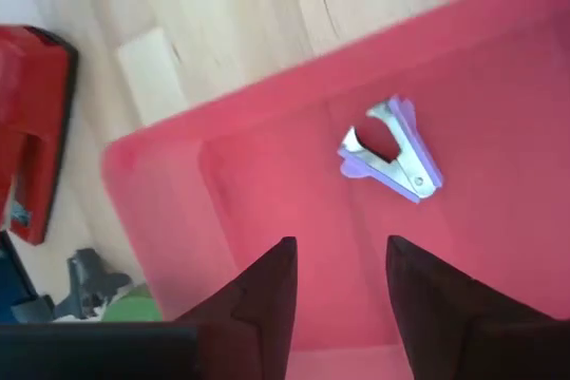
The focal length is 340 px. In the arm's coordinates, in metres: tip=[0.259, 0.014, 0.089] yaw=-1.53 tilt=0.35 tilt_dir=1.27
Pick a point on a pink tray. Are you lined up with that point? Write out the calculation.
Pink tray: pixel (526, 211)
Going straight down, the gripper lands at: (385, 185)
Offset right in the picture ≈ 0.075 m
Offset up in the picture ≈ -0.010 m
Picture right, in the arm's axes = (cos(yaw), sin(yaw)) = (cos(-1.53), sin(-1.53)) = (0.041, -0.999)
Picture up, in the arm's axes = (-sin(yaw), cos(yaw)) = (0.999, 0.041)
Move = offset right × picture right + offset up × picture up = 0.075 × (0.041, -0.999) + (-0.010) × (0.999, 0.041) = (-0.007, -0.075) m
Goal = tip + move = (0.259, 0.014) + (-0.007, -0.075) = (0.252, -0.061) m
Distance to move = √((-0.007)² + (-0.075)²) = 0.075 m
Lined up (within 0.02 m)? 0.075 ≥ 0.02, so no
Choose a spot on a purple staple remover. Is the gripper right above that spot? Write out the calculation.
Purple staple remover: pixel (409, 168)
Going straight down, the gripper lands at: (385, 185)
Offset right in the picture ≈ 0.014 m
Offset up in the picture ≈ 0.012 m
Picture right, in the arm's axes = (cos(yaw), sin(yaw)) = (cos(-1.53), sin(-1.53)) = (0.041, -0.999)
Picture up, in the arm's axes = (-sin(yaw), cos(yaw)) = (0.999, 0.041)
Move = offset right × picture right + offset up × picture up = 0.014 × (0.041, -0.999) + 0.012 × (0.999, 0.041) = (0.013, -0.013) m
Goal = tip + move = (0.259, 0.014) + (0.013, -0.013) = (0.272, 0.001) m
Distance to move = √(0.013² + (-0.013)²) = 0.018 m
Lined up (within 0.02 m)? 0.018 < 0.02, so yes
